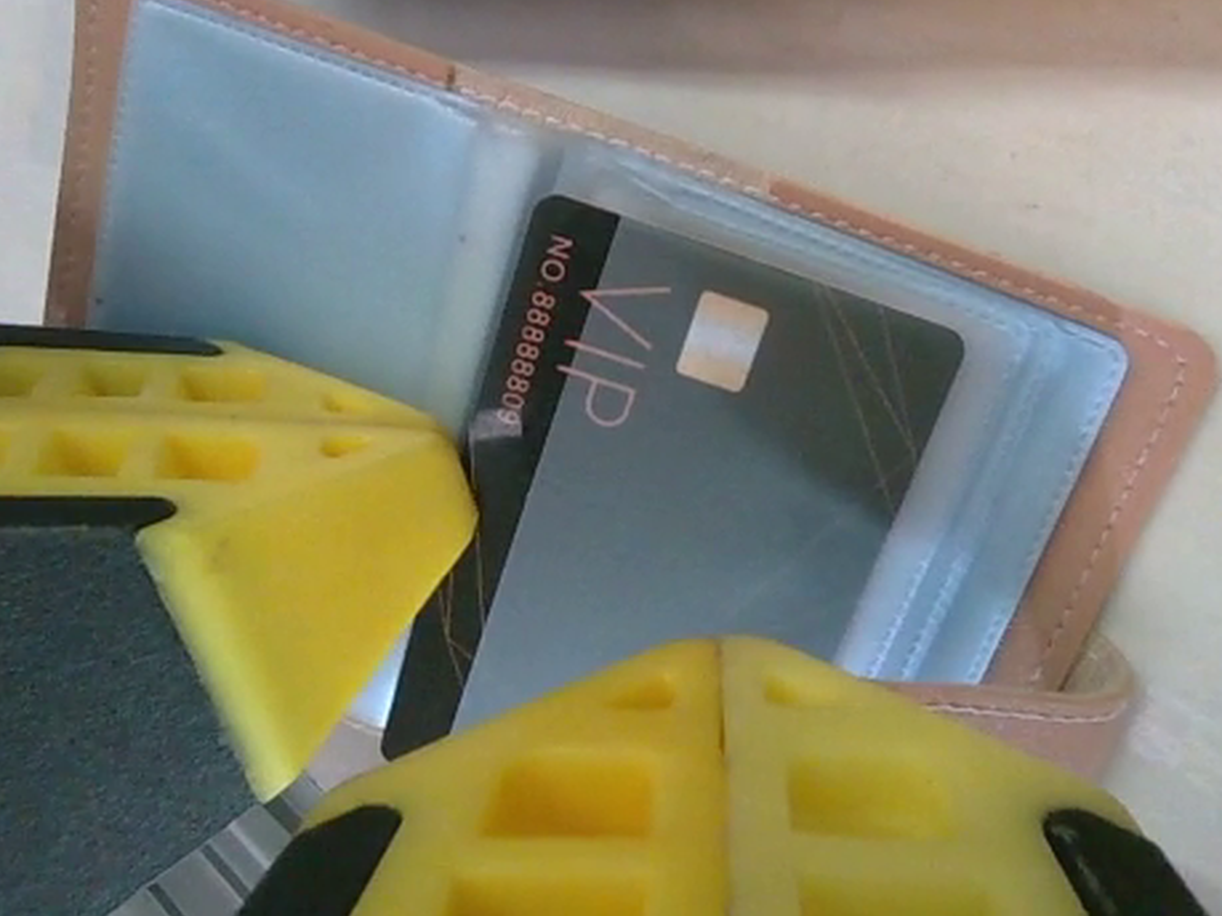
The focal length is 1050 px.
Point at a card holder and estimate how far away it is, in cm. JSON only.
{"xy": [291, 185], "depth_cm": 13.8}
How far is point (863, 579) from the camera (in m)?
0.131
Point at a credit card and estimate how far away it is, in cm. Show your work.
Position in the image: (704, 424)
Edge pixels: (473, 473), (857, 601)
Size in pixels = √((857 − 473)² + (601 − 473)²) = 405 px
Real size ≈ 5.1 cm
Distance = focal length × real size ÷ size in pixels = 1050 × 5.1 ÷ 405 = 13.2 cm
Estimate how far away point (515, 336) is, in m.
0.130
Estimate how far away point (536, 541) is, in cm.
13.4
